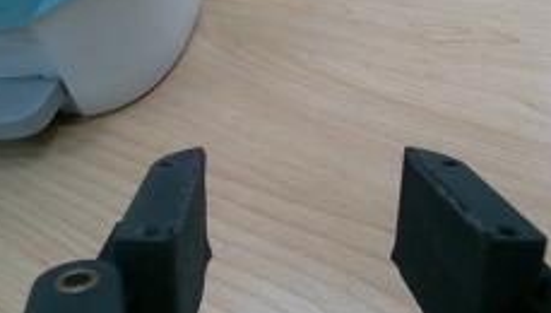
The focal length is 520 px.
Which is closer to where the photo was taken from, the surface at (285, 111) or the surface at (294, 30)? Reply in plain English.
The surface at (285, 111) and the surface at (294, 30) differ in depth, and the closer of them is the surface at (285, 111).
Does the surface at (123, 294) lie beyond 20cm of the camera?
no
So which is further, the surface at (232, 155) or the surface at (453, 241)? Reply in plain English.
Checking the surface at (232, 155) against the surface at (453, 241), the farther from the camera turns out to be the surface at (232, 155).
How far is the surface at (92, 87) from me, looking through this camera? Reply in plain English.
The camera sees the surface at (92, 87) at a depth of 27.6cm.
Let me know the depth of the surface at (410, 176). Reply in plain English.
The camera is separated from the surface at (410, 176) by 9.8cm.
